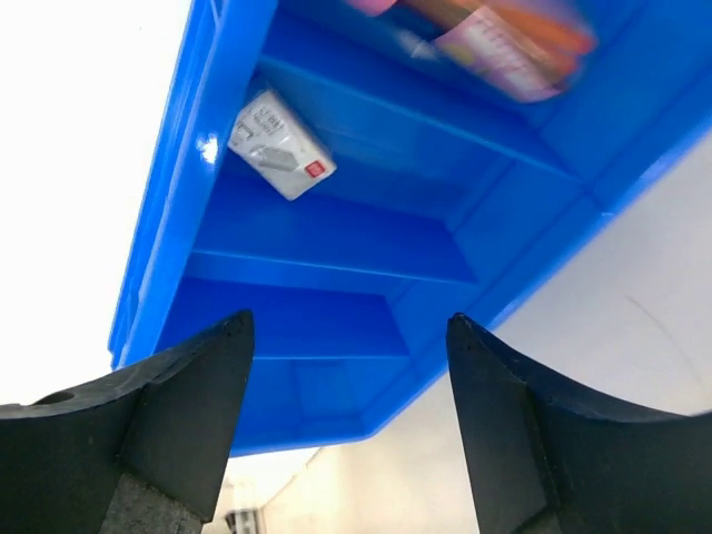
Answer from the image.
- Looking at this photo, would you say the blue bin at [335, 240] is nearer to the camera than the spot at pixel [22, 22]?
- No.
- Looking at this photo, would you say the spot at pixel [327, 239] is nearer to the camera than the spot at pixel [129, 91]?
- No.
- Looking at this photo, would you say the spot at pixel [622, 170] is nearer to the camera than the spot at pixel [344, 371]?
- Yes.
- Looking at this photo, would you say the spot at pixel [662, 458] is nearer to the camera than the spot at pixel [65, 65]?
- Yes.
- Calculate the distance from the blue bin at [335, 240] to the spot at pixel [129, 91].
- About 113 millimetres, straight-line.
